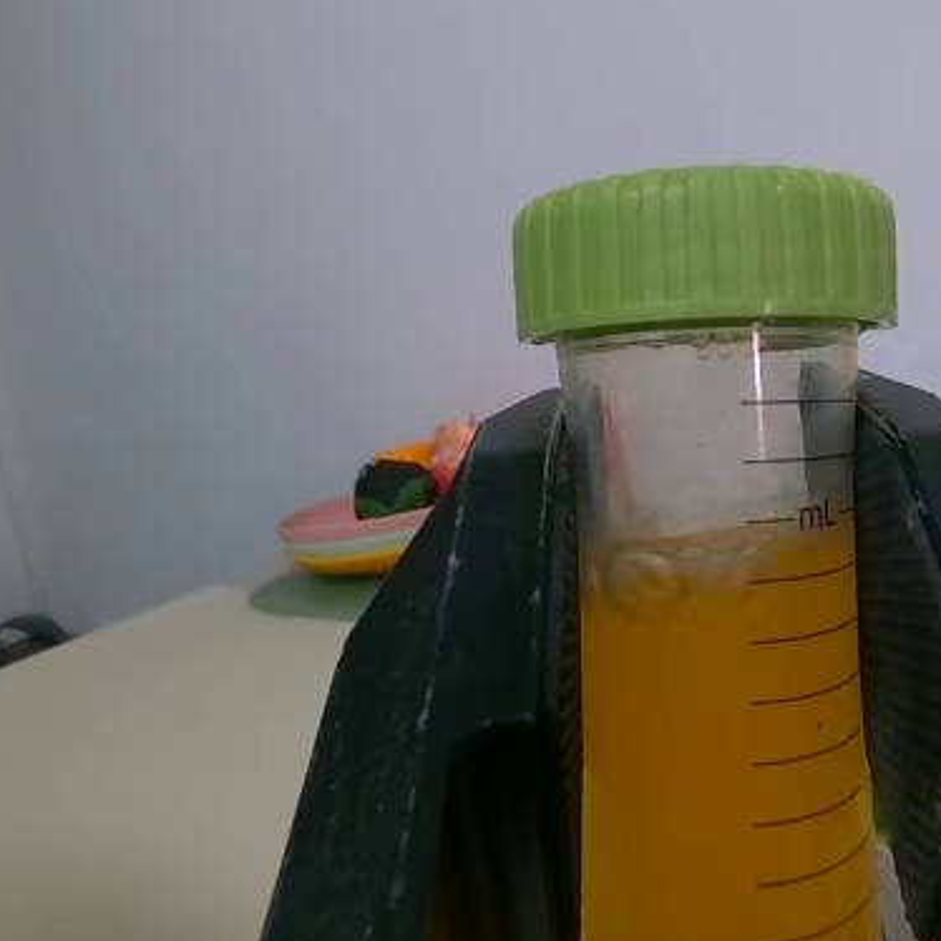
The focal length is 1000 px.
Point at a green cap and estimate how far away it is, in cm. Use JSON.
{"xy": [713, 242], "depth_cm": 7.9}
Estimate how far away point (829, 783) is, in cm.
8.4
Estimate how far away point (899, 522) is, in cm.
7.7
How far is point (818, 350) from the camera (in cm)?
8.4
